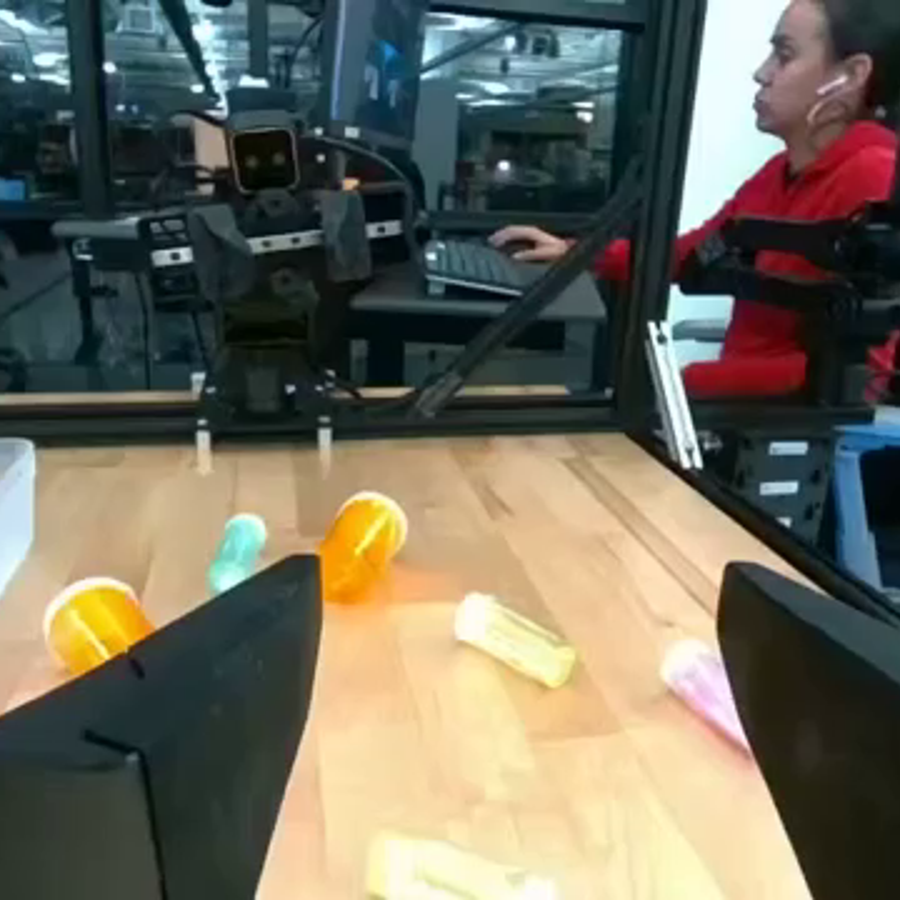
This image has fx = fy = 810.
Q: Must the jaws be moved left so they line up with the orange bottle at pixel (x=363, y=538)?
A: yep
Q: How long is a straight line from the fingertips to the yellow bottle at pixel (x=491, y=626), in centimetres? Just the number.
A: 35.0
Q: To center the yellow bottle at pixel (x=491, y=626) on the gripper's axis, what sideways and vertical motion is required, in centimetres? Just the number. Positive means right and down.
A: [1.0, 18.6]
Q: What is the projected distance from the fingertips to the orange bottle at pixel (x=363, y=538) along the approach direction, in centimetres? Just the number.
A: 36.0
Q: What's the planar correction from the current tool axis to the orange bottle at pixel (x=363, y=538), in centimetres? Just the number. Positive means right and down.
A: [-6.6, 16.3]
